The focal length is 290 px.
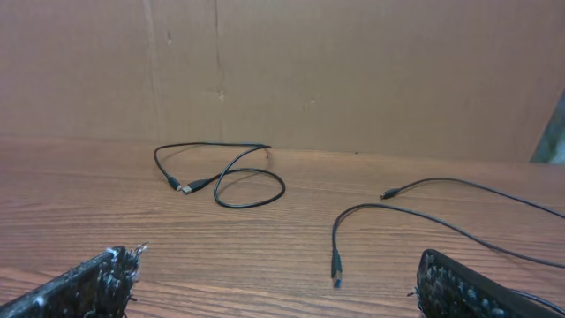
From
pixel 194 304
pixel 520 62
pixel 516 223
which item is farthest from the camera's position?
pixel 520 62

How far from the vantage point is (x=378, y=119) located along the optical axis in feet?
1.947

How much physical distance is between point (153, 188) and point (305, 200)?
25.7 cm

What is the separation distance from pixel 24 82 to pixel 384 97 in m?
0.789

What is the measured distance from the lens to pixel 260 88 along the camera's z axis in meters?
0.592

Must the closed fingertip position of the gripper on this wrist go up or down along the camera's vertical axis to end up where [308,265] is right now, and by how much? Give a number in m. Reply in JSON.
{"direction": "down", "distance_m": 0.092}

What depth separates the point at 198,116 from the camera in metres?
0.629

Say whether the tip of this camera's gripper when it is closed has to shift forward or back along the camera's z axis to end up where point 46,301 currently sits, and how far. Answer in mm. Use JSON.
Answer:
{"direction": "back", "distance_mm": 35}

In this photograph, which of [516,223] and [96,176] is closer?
[516,223]

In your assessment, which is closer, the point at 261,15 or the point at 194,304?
the point at 194,304

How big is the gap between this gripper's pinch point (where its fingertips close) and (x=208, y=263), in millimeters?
269

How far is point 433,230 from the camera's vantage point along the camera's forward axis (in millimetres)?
393

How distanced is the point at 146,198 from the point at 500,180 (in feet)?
2.057

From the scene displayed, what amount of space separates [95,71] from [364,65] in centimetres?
56.2

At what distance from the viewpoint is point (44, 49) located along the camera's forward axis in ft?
1.977

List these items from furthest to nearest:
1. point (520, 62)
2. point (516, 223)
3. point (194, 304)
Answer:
point (520, 62)
point (516, 223)
point (194, 304)

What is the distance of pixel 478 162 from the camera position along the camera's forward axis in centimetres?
59.2

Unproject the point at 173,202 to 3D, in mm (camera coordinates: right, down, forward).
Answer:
(-166, 71, 445)

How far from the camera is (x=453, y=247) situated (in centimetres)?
36.5

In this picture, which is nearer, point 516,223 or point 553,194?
point 516,223

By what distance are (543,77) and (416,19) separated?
26.5 centimetres

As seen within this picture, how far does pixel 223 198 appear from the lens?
1.510 ft

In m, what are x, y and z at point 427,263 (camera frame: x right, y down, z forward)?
(0.046, 0.033, 0.089)

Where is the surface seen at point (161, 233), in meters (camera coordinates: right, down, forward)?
(-0.159, 0.102, 0.381)

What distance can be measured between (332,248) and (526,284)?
213 millimetres

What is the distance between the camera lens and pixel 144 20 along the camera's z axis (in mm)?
559

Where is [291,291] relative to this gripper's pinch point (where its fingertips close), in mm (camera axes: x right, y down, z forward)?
(13, 107, 207)
